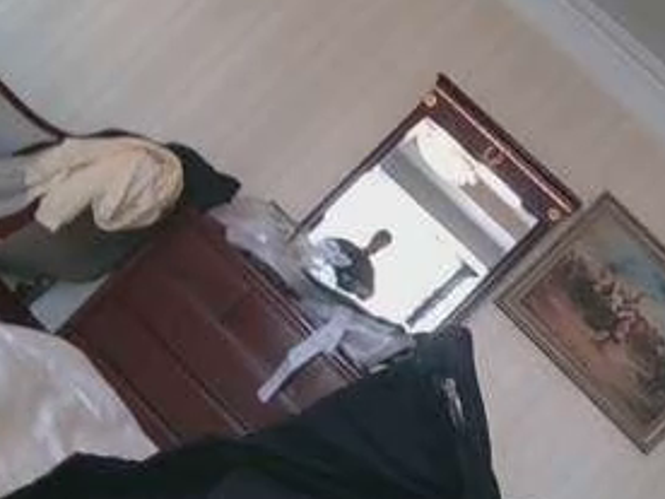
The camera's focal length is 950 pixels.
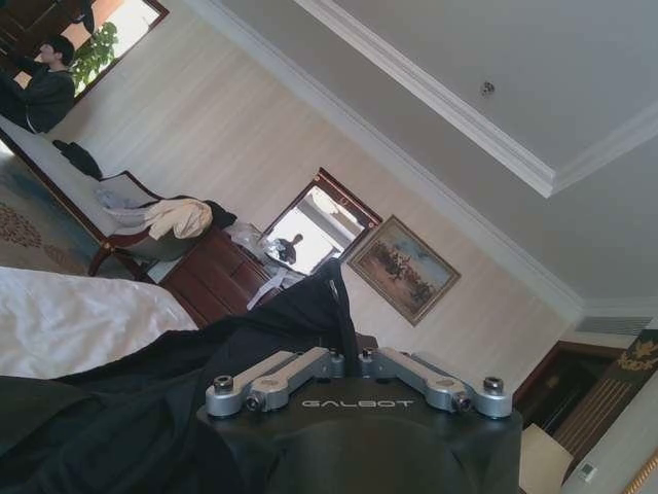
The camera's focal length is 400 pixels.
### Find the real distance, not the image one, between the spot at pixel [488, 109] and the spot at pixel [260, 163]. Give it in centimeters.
I get 211 centimeters.

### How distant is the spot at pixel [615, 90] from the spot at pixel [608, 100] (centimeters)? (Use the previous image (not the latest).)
They're about 5 centimeters apart.

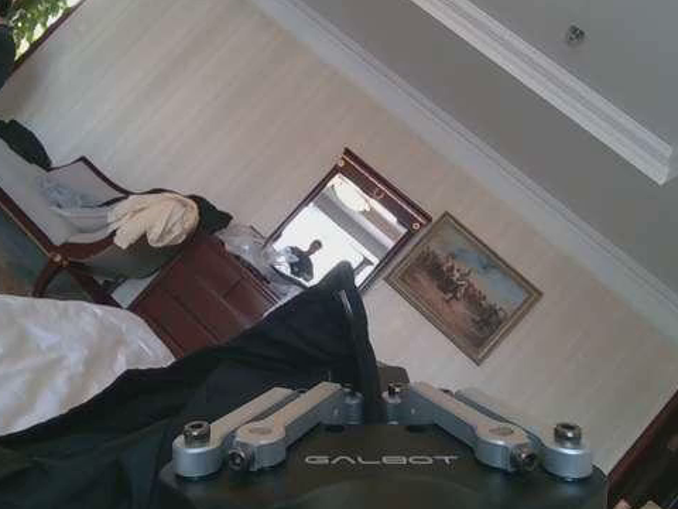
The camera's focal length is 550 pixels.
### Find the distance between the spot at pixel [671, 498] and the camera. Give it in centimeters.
Its depth is about 313 centimeters.

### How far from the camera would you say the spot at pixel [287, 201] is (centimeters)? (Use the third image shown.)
379 centimeters, roughly.

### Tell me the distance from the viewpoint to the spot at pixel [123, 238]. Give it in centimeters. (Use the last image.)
About 299 centimeters.

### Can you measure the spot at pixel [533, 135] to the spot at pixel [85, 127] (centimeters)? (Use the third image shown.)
About 311 centimeters apart.

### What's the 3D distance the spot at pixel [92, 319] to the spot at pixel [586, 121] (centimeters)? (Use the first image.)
approx 200 centimeters

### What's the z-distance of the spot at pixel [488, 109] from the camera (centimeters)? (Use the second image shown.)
The spot at pixel [488, 109] sits about 255 centimeters away.

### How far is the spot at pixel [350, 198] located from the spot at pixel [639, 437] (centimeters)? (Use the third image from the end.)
143 centimeters

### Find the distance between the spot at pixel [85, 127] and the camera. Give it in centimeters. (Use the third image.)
Roughly 402 centimeters.

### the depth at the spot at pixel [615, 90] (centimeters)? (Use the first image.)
368 centimeters, roughly.

